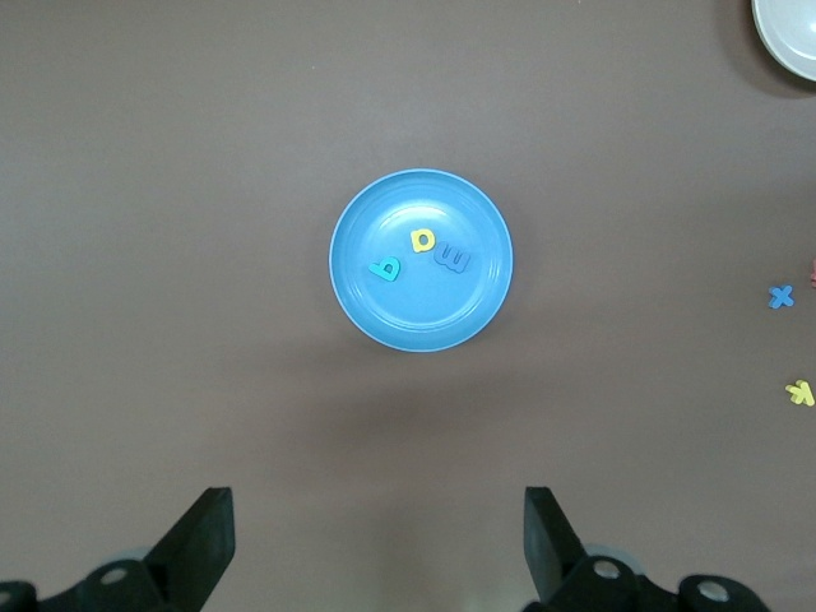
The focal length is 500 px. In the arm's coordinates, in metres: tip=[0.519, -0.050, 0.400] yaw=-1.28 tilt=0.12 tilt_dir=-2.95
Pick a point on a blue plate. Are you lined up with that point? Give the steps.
Blue plate: pixel (421, 254)
Going straight down, the gripper lands at: (406, 292)
Error right in the image ≈ 0.017 m
Error up in the image ≈ 0.042 m
Image right, in the arm's axes = (cos(yaw), sin(yaw)) = (cos(-1.28), sin(-1.28)) = (0.287, -0.958)
Image up, in the arm's axes = (-sin(yaw), cos(yaw)) = (0.958, 0.287)
Move = error right × image right + error up × image up = 0.017 × (0.287, -0.958) + 0.042 × (0.958, 0.287) = (0.045, -0.004) m
Goal = tip + move = (0.519, -0.050) + (0.045, -0.004) = (0.564, -0.054) m
Length of the move = √(0.045² + (-0.004)²) = 0.045 m
Lined up (within 0.02 m)? 0.045 ≥ 0.02, so no
